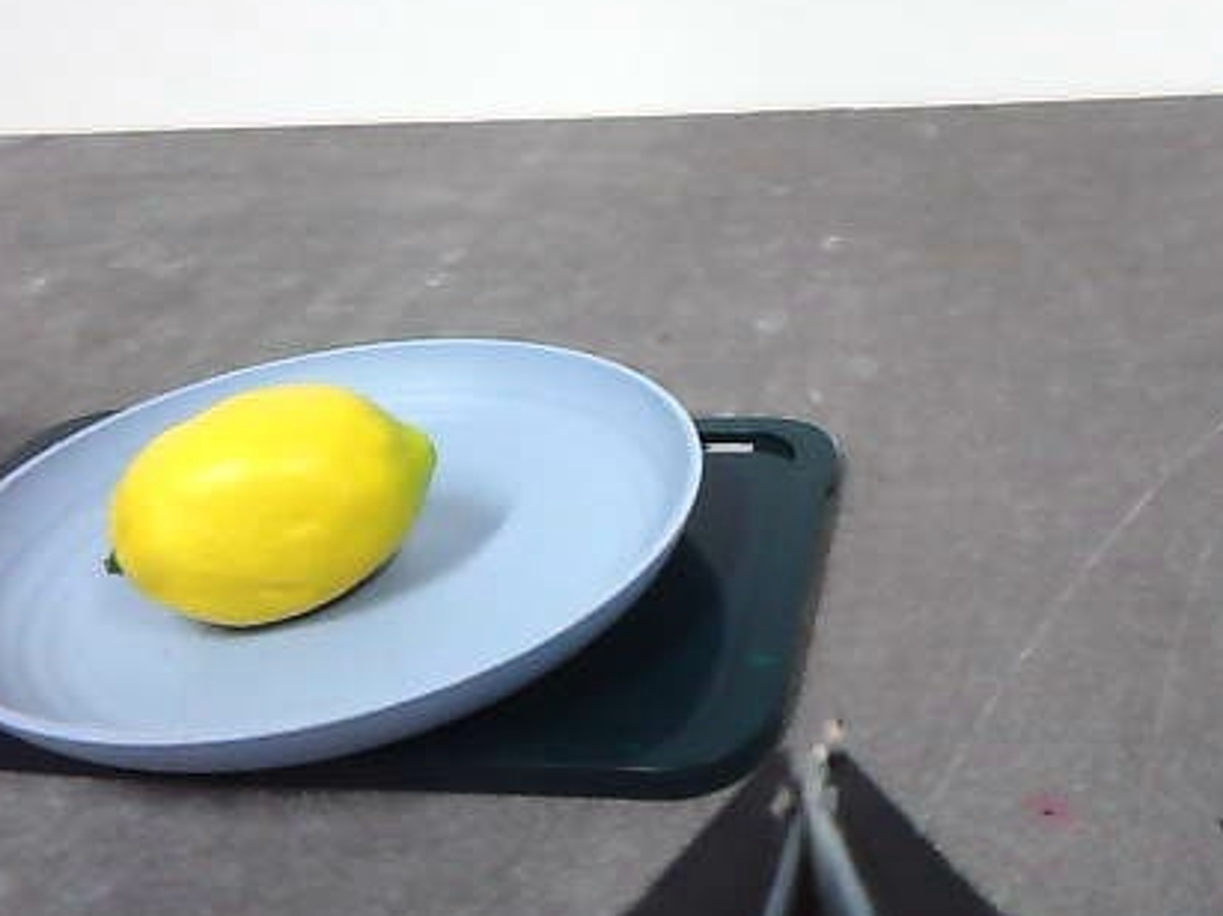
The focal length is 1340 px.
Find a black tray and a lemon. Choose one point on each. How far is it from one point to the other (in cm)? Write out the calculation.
Black tray: at (697, 679), depth ≈ 32.6 cm
Lemon: at (266, 501), depth ≈ 32.5 cm
Offset across the image ≈ 11.3 cm
Depth offset = 32.6 − 32.5 = 0.1 cm
Total distance = √(offset across the image² + depth offset²) = √(11.3² + 0.1²) = 11.3 cm
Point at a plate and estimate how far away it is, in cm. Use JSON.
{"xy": [549, 533], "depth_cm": 38.0}
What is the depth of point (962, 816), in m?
0.290
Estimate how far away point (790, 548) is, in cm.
37.1
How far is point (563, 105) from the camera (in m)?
0.758
